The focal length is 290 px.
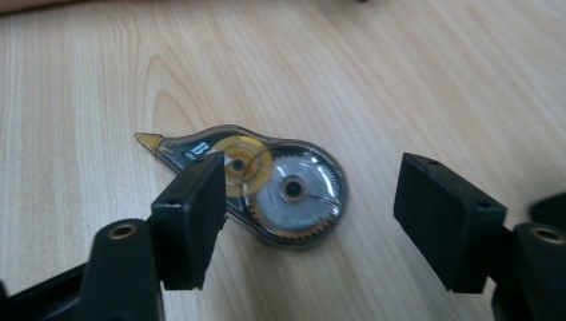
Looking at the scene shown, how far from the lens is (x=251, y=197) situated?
126mm

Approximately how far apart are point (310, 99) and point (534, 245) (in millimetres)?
125

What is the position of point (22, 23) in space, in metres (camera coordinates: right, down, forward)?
(-0.164, -0.086, 0.182)

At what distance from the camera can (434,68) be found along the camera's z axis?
0.183m

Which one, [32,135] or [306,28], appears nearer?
[32,135]

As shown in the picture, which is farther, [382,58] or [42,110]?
[382,58]

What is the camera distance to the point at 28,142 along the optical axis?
146 millimetres

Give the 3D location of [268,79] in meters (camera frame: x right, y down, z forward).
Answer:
(-0.008, -0.048, 0.172)

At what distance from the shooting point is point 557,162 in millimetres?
157

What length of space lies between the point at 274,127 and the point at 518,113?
5.73 inches

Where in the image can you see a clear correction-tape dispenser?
(280, 186)

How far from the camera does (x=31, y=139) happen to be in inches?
5.76

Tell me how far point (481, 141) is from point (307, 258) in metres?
0.118

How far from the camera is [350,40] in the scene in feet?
0.626

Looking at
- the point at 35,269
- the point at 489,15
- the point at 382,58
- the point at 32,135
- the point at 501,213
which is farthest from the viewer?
the point at 489,15

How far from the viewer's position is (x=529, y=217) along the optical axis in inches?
5.57

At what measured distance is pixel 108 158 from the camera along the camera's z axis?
144 mm

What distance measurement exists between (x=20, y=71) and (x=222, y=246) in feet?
0.514
